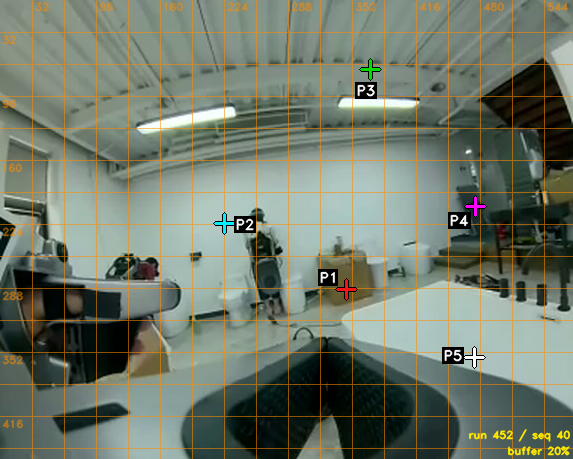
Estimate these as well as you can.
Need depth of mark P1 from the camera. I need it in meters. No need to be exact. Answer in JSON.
{"answer_m": 3.0}
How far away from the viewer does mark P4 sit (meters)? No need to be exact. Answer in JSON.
{"answer_m": 3.8}
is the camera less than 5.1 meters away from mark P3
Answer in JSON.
{"answer": true}
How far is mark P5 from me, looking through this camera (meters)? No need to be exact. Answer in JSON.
{"answer_m": 0.9}
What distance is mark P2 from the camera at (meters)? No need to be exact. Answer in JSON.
{"answer_m": 3.8}
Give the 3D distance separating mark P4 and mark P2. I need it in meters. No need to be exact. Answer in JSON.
{"answer_m": 5.0}
